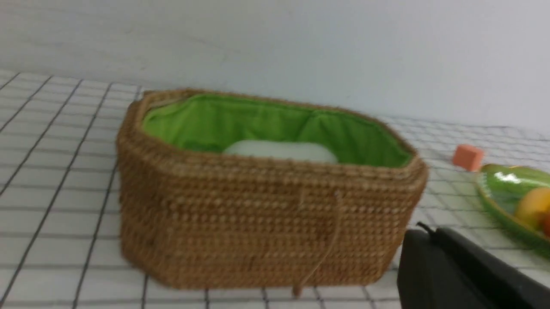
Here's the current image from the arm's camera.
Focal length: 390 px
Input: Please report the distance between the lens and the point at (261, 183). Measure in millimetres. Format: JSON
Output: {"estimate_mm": 272}
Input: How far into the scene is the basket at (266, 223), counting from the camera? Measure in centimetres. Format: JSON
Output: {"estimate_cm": 28.4}
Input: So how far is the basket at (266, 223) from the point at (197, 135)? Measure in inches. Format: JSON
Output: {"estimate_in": 6.7}
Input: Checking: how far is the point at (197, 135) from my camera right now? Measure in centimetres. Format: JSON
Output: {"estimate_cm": 41.8}
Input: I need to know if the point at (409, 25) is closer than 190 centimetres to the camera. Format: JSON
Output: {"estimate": true}
